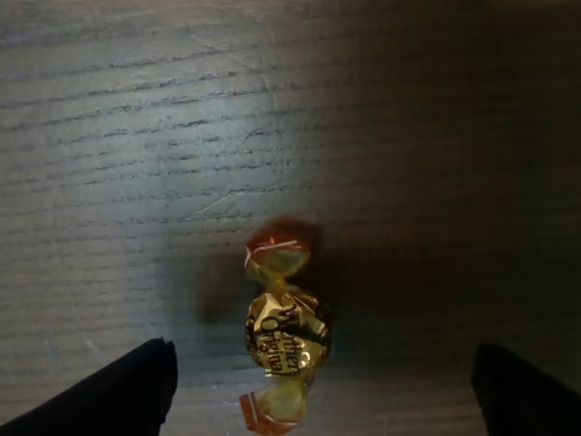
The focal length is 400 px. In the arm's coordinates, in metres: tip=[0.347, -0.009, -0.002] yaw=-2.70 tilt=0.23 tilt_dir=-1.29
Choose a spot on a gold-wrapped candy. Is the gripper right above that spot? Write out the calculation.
Gold-wrapped candy: at (286, 333)
Going straight down, the gripper lands at: (330, 343)
Offset right in the image ≈ -0.010 m
Offset up in the image ≈ 0.004 m
Image right, in the arm's axes = (cos(yaw), sin(yaw)) = (cos(-2.70), sin(-2.70)) = (-0.904, -0.427)
Image up, in the arm's axes = (-sin(yaw), cos(yaw)) = (0.427, -0.904)
Move = offset right * image right + offset up * image up = -0.010 * (-0.904, -0.427) + 0.004 * (0.427, -0.904) = (0.011, 0.001) m
Target = tip + move = (0.347, -0.009) + (0.011, 0.001) = (0.358, -0.008) m
Length of the move = sqrt(0.011^2 + 0.001^2) = 0.011 m
Lined up (within 0.02 m)? 0.011 < 0.02, so yes
